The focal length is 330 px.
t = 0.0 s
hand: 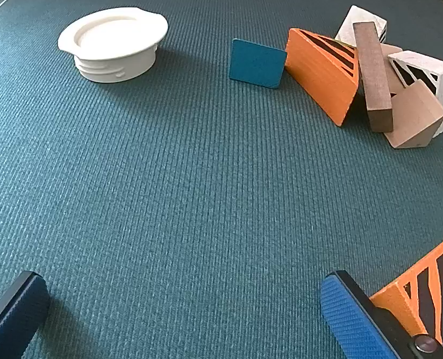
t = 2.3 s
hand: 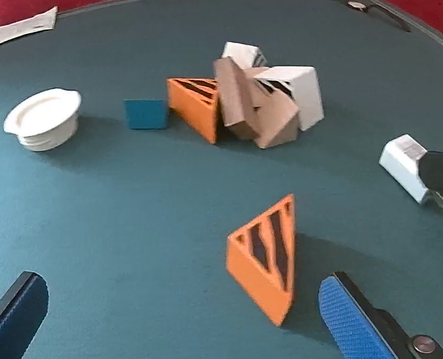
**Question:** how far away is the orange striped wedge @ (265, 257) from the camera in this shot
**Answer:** 0.134 m.

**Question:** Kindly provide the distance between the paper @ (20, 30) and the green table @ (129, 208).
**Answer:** 0.477 m.

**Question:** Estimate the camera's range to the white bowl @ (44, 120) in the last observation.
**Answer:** 0.224 m.

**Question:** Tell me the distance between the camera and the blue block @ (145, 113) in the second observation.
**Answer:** 0.230 m.

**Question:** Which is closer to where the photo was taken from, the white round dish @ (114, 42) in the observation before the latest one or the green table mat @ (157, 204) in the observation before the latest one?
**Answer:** The green table mat.

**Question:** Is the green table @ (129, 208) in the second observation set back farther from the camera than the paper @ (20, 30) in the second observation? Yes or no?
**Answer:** No.

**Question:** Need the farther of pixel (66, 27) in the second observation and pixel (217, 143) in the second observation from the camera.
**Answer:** Pixel (66, 27) in the second observation.

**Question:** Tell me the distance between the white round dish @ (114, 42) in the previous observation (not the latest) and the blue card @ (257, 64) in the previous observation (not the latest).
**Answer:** 0.079 m.

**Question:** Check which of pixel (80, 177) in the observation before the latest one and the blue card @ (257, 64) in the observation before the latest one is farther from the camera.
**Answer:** The blue card @ (257, 64) in the observation before the latest one.

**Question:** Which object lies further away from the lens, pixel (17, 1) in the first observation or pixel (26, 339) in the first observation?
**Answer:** Pixel (17, 1) in the first observation.

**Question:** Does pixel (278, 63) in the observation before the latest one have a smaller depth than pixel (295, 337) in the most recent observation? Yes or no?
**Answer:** No.

